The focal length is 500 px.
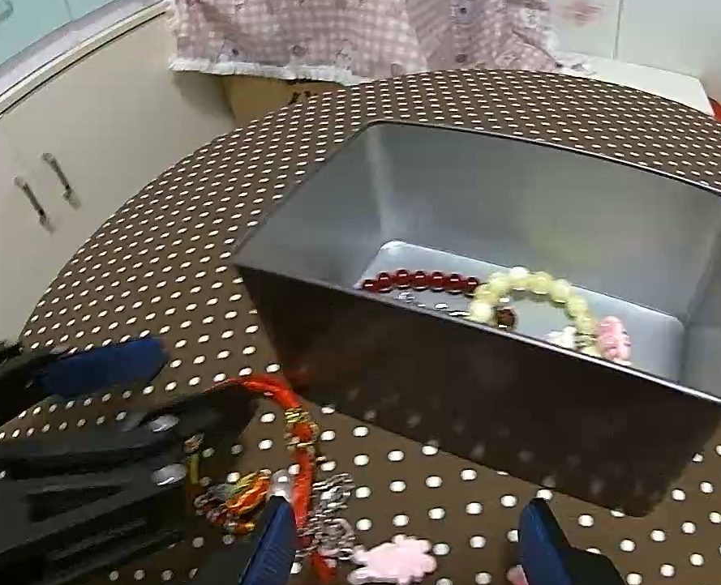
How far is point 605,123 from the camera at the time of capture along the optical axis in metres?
0.314

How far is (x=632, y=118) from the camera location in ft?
1.044

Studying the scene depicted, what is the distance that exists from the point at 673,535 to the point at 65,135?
99.2cm

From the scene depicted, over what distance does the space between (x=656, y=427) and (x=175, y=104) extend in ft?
3.643

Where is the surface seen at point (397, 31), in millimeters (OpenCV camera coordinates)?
(53, -449, 770)

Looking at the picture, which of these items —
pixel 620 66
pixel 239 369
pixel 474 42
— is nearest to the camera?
pixel 239 369

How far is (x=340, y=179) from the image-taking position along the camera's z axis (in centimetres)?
19.1

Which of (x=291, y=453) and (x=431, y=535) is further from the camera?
(x=291, y=453)

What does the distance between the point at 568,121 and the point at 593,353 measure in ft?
0.719

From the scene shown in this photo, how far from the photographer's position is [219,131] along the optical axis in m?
1.132

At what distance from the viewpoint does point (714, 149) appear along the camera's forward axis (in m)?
0.282

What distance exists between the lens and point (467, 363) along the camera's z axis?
4.82 inches

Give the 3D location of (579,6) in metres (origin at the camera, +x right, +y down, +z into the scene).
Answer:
(0.601, -0.873, 1.200)

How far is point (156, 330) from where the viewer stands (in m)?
0.233

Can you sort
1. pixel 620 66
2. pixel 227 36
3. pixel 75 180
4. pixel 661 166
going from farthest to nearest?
1. pixel 620 66
2. pixel 227 36
3. pixel 75 180
4. pixel 661 166

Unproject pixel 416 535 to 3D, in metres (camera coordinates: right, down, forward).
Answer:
(0.017, 0.075, 0.143)

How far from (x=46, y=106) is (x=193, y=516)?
86.8cm

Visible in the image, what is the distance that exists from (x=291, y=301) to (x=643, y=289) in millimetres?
141

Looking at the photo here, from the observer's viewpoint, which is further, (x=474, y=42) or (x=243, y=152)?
(x=474, y=42)

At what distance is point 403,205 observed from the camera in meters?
0.222

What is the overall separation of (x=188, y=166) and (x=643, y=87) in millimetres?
1215

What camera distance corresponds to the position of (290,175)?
314 millimetres

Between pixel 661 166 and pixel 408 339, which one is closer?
pixel 408 339
